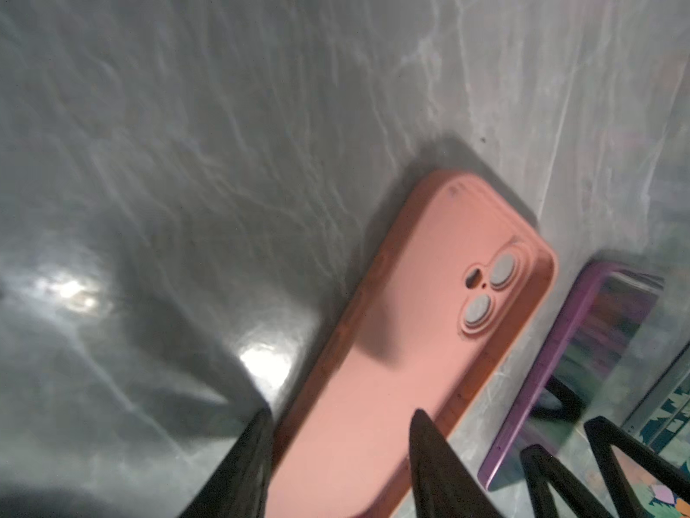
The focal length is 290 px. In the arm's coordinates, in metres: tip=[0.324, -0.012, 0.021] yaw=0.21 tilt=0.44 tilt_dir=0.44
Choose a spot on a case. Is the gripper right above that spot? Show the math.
Case: at (393, 358)
Where the gripper would land: (330, 408)
Error right in the image ≈ 0.024 m
Error up in the image ≈ 0.012 m
Image right, in the arm's axes = (cos(yaw), sin(yaw)) = (cos(0.21), sin(0.21)) = (0.978, 0.208)
Image up, in the arm's axes = (-sin(yaw), cos(yaw)) = (-0.208, 0.978)
Move = error right * image right + error up * image up = 0.024 * (0.978, 0.208) + 0.012 * (-0.208, 0.978) = (0.021, 0.017) m
New position = tip + move = (0.324, -0.012) + (0.021, 0.017) = (0.345, 0.005) m
Distance to move = sqrt(0.021^2 + 0.017^2) = 0.027 m
Lined up (within 0.02 m)? 0.027 >= 0.02, so no
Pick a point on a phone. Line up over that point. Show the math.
Phone: at (582, 341)
Where the gripper would land: (330, 408)
Error right in the image ≈ 0.152 m
Error up in the image ≈ -0.017 m (measured parallel to the ground, though from here the point appears above the landing spot)
Image right, in the arm's axes = (cos(yaw), sin(yaw)) = (cos(0.21), sin(0.21)) = (0.978, 0.208)
Image up, in the arm's axes = (-sin(yaw), cos(yaw)) = (-0.208, 0.978)
Move = error right * image right + error up * image up = 0.152 * (0.978, 0.208) + (-0.017) * (-0.208, 0.978) = (0.152, 0.015) m
New position = tip + move = (0.324, -0.012) + (0.152, 0.015) = (0.476, 0.003) m
Distance to move = sqrt(0.152^2 + 0.015^2) = 0.153 m
Lined up before moving (within 0.02 m)? 0.153 >= 0.02, so no
